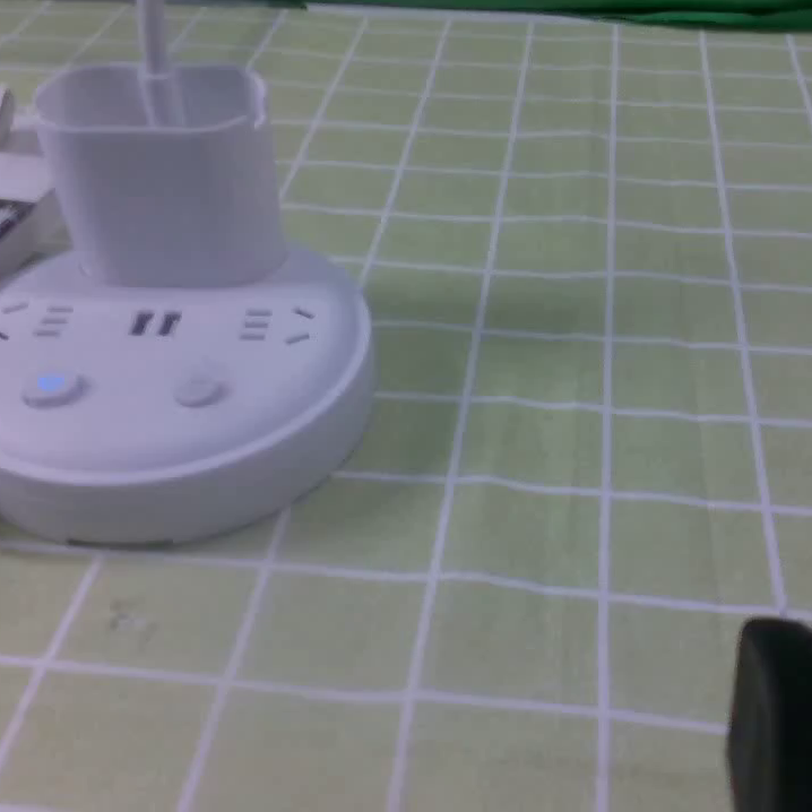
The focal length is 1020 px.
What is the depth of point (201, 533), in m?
0.292
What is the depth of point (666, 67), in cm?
55.8
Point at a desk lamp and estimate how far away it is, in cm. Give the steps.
Pixel: (145, 428)
Opposite edges: (39, 123), (231, 530)
Size in the image = √((231 − 39)² + (530 − 123)²) = 450 px
Actual size ≈ 13.5 cm
Depth = focal length × actual size / size in the image = 1020 × 13.5 / 450 = 30.6 cm
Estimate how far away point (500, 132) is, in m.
0.497
